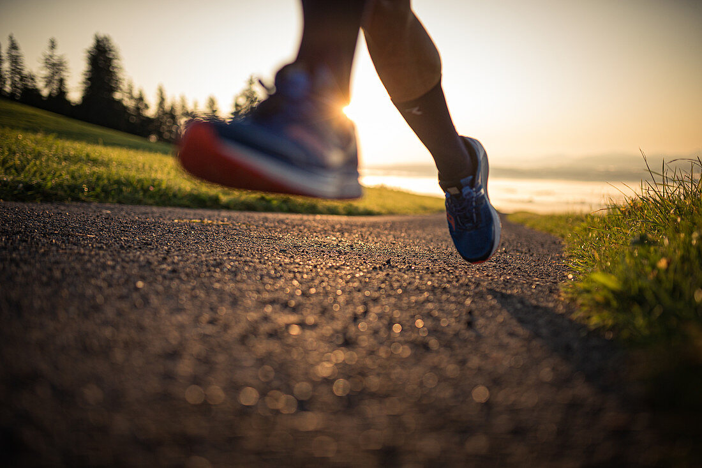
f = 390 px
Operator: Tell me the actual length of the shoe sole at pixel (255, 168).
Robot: approximately 11 in
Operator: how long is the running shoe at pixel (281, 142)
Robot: approximately 10 in
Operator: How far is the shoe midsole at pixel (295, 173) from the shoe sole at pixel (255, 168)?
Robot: approximately 2 in
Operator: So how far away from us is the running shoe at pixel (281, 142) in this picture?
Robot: approximately 22 in
